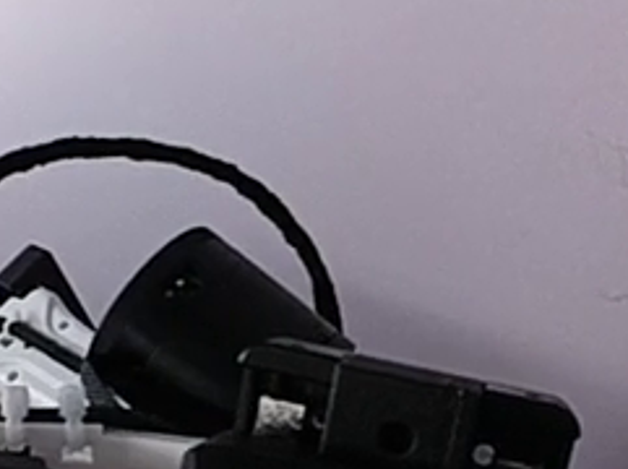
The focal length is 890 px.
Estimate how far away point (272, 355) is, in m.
0.17
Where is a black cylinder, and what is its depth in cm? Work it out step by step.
Pixel: (173, 340)
Edge pixels: (158, 417), (270, 277)
Apparent size = √((270 − 158)² + (417 − 277)²) = 179 px
Physical size ≈ 5.0 cm
Distance = focal length × physical size / apparent size = 890 × 5.0 / 179 = 24.9 cm
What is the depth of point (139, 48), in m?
0.59
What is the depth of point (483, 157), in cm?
60.4
